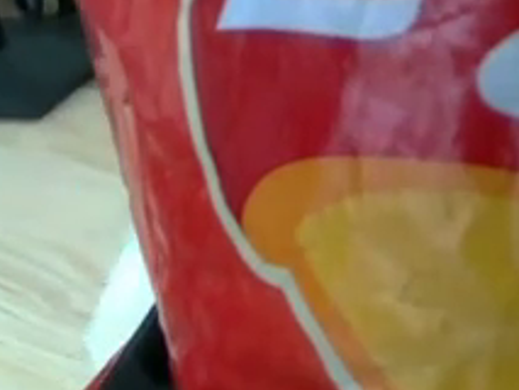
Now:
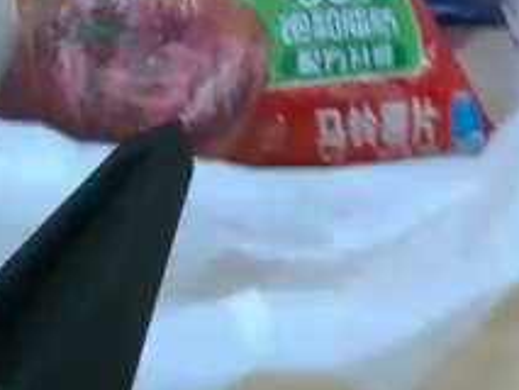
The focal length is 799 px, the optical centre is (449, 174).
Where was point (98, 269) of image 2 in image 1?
on the gripper
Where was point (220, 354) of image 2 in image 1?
out of view
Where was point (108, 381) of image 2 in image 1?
on the gripper
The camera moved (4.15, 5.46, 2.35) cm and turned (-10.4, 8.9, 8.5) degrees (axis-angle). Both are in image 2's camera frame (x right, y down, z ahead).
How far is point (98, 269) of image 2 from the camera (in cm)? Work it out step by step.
Match in image 1: it moves with the camera, so can't triangulate
Depth: about 8.7 cm
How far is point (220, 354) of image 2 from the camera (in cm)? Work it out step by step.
Match in image 1: out of view, so can't triangulate
Depth: about 16.1 cm
